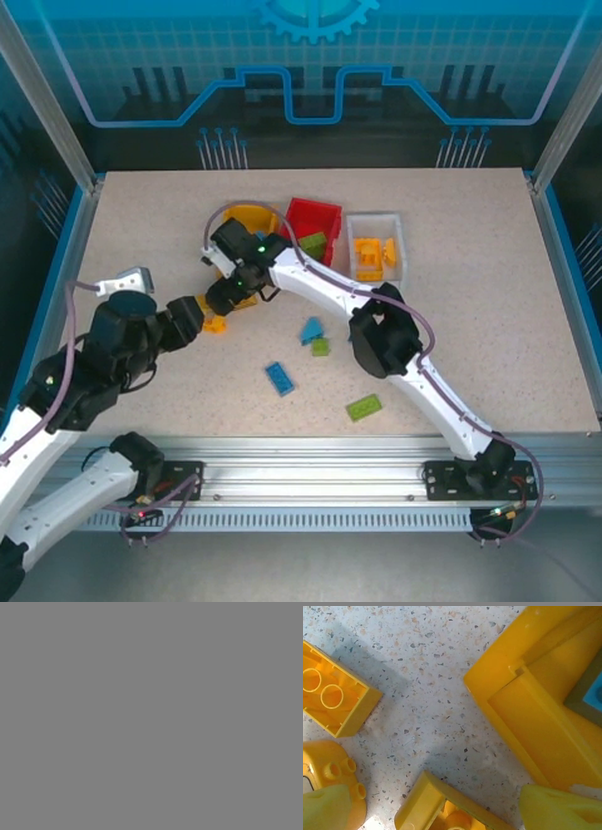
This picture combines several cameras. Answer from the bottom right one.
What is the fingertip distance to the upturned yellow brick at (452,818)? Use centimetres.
2
